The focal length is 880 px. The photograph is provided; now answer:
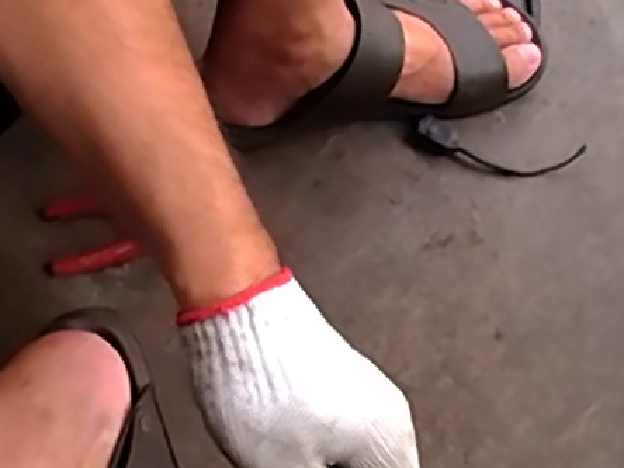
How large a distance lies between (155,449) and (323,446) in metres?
0.262

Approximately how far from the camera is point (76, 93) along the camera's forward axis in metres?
0.337

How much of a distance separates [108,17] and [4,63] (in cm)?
4.8

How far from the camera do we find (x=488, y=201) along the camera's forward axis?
2.113 feet

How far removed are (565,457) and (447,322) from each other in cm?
12.3

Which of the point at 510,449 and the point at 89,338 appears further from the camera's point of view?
the point at 510,449

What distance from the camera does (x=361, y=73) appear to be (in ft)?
1.919

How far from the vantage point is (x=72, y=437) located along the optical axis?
1.619 feet

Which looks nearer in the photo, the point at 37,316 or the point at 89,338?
the point at 89,338

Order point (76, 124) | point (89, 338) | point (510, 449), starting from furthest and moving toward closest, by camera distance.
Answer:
point (510, 449) > point (89, 338) > point (76, 124)

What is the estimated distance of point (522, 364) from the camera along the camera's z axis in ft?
2.018

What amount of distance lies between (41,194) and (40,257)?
4.6cm

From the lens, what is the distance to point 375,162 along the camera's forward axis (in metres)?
0.649

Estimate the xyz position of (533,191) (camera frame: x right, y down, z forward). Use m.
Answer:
(0.165, -0.031, 0.644)

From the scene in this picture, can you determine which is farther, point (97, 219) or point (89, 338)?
point (97, 219)

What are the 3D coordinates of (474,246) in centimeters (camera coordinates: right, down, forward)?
(12.0, 1.0, 63.7)

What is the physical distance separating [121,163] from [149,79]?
3.4 centimetres

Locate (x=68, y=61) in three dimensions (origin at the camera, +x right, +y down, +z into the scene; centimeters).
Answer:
(-9.1, -6.4, 33.4)

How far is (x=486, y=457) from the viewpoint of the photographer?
596mm

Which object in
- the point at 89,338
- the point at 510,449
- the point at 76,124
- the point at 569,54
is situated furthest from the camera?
the point at 569,54

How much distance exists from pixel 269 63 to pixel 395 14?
0.102 meters

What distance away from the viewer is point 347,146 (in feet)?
2.138

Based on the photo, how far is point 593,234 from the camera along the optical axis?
63.4 cm
